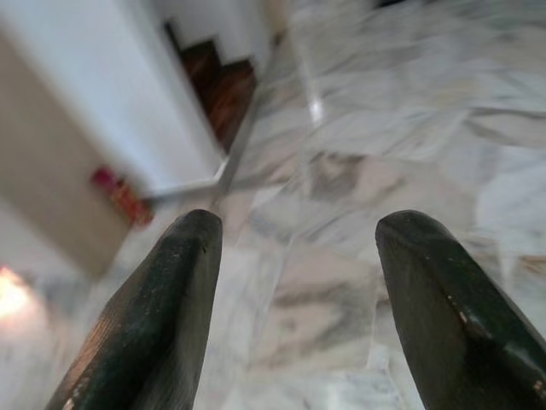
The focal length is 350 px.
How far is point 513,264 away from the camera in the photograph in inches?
35.36

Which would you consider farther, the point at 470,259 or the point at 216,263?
the point at 216,263

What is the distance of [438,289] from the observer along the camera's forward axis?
0.220 ft

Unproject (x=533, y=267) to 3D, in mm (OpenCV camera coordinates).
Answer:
(660, 155, 877)

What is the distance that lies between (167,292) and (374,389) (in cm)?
90.1

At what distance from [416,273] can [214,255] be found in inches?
1.93

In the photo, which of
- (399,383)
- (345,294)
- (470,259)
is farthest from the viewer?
(345,294)

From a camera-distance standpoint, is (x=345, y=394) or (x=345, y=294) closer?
(x=345, y=394)

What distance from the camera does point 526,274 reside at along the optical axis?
2.860 ft

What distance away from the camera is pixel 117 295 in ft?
0.209

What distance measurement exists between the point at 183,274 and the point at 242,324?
102.0 centimetres

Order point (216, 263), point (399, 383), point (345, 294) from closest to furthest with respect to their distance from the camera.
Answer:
point (216, 263) → point (399, 383) → point (345, 294)

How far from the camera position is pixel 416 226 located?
8.9 cm

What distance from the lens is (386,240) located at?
0.098 metres

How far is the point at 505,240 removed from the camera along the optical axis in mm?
946

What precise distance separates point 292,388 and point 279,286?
0.978 feet

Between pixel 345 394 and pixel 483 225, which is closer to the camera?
pixel 345 394

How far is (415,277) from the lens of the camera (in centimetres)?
7.7

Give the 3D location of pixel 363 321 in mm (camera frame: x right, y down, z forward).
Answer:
(236, 306, 922)

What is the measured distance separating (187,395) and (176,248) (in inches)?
1.14

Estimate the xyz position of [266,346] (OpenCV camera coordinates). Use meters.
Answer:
(-0.025, 0.387, 0.958)

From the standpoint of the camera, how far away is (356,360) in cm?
86.5

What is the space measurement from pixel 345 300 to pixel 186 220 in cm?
95.6
